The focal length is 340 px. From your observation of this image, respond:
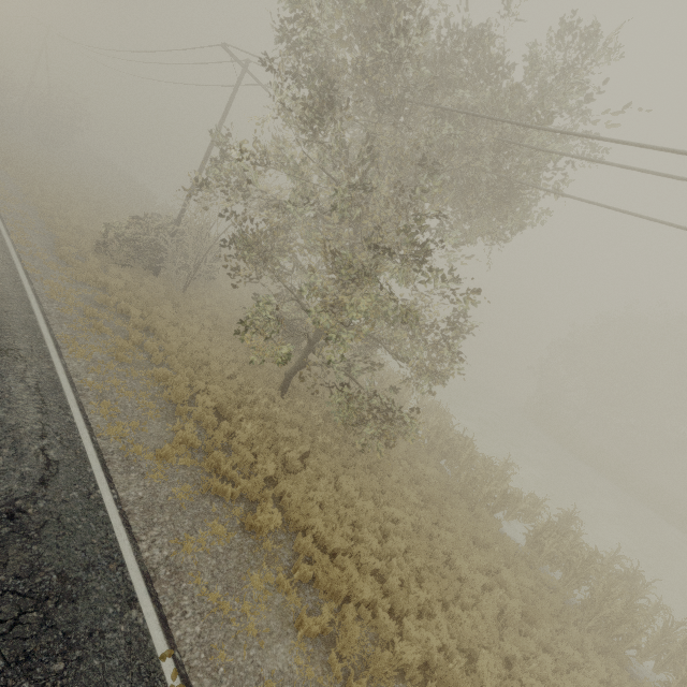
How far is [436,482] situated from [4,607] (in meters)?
12.4

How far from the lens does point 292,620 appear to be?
6703mm

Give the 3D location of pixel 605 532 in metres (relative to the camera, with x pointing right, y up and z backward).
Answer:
(15.35, -11.08, -20.09)

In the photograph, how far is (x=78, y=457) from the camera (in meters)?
7.39

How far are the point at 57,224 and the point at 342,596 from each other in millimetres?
23012

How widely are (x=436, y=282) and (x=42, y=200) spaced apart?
25983 millimetres

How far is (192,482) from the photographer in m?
8.46

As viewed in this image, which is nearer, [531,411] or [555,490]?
[555,490]

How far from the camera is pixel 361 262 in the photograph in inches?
322

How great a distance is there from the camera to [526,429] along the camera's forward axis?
32.5m

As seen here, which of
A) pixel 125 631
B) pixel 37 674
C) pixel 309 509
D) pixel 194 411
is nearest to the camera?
pixel 37 674

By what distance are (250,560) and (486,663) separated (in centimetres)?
551

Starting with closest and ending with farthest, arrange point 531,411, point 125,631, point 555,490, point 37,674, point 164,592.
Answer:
point 37,674 < point 125,631 < point 164,592 < point 555,490 < point 531,411

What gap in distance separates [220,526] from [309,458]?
164 inches

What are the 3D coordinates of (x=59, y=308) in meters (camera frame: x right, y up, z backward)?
(-10.10, 1.24, -12.22)

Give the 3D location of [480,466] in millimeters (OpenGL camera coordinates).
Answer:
(6238, -5602, -15656)

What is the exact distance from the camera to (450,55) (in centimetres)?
945

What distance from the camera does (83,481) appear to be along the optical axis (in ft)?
22.9

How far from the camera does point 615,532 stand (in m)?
20.8

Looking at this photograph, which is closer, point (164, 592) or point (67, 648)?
point (67, 648)

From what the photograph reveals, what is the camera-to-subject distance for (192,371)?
40.6 ft
